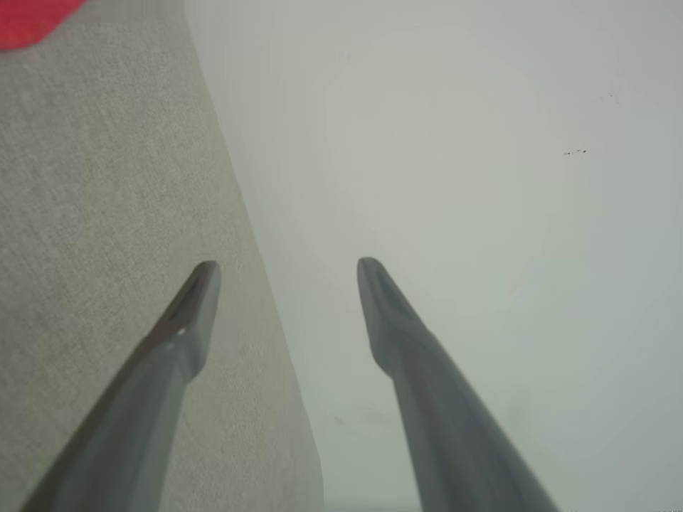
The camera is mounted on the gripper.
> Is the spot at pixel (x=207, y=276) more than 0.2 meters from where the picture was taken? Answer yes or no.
No
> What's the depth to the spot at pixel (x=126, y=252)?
Roughly 18.3 centimeters from the viewpoint.
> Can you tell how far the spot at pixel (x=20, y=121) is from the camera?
It's about 12.7 centimeters away.
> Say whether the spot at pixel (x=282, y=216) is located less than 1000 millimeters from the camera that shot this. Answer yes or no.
Yes
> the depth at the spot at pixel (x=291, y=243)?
The camera is 68.6 centimeters from the spot at pixel (x=291, y=243).
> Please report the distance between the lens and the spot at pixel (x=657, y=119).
Somewhere near 57.3 centimeters.
